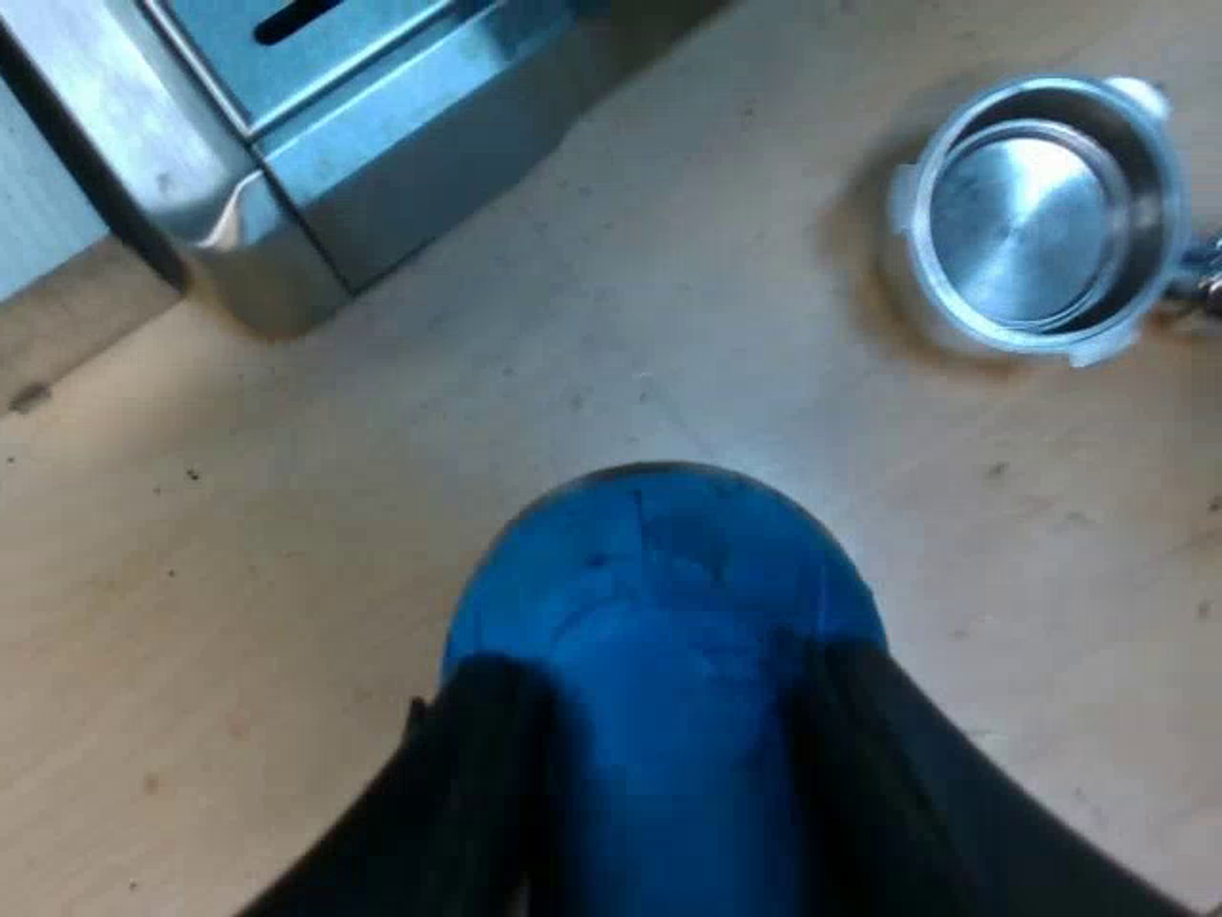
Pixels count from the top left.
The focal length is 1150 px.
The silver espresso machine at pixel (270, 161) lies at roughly 22 centimeters from the camera.
